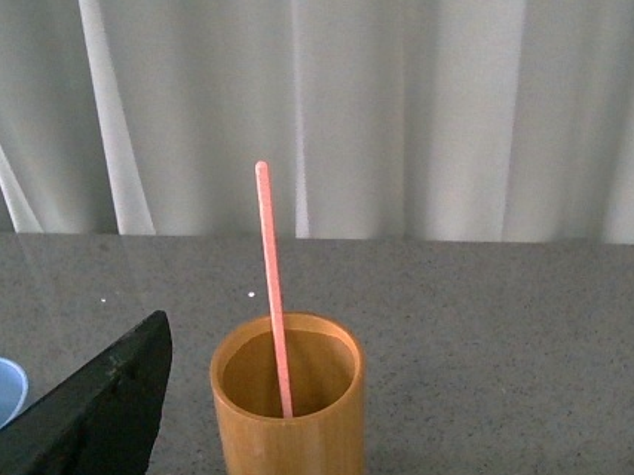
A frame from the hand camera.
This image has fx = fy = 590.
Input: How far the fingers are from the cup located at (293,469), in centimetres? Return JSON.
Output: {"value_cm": 23.0}
